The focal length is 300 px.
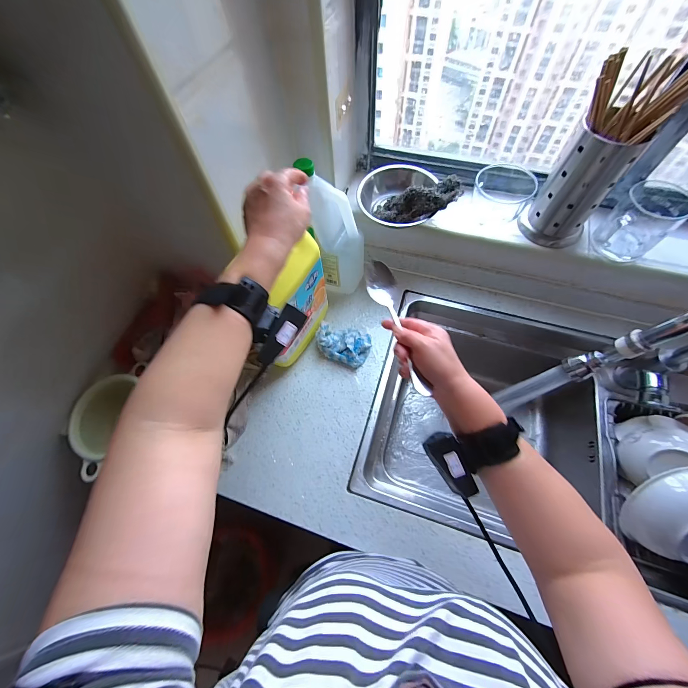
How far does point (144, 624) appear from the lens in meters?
0.144

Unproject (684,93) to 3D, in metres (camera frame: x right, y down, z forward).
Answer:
(0.455, -0.335, 0.399)

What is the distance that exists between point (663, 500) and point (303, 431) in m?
0.584

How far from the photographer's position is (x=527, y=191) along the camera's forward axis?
1.833 ft

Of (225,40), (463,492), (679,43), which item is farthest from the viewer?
(679,43)

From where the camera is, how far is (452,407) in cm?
33.5

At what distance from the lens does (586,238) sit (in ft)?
1.899

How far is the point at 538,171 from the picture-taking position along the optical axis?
550 millimetres

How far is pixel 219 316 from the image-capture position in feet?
0.844

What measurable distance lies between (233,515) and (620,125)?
1.211 m

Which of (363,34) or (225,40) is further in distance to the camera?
(363,34)

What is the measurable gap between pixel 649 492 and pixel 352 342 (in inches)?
21.27

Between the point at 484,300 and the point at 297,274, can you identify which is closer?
the point at 297,274

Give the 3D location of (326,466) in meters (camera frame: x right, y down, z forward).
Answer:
(-0.030, 0.215, 0.523)

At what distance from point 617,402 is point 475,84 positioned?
0.751 m

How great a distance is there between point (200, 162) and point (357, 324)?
0.395m

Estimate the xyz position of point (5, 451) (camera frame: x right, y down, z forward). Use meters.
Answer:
(-0.557, 0.177, 0.491)

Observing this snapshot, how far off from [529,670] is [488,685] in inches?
1.21

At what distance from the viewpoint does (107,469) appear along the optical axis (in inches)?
7.84

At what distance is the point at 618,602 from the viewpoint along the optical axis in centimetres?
23.1

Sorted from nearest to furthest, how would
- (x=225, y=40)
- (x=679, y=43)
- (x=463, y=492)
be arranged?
(x=463, y=492), (x=225, y=40), (x=679, y=43)

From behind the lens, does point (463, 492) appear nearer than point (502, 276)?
Yes

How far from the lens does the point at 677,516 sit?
0.451 m
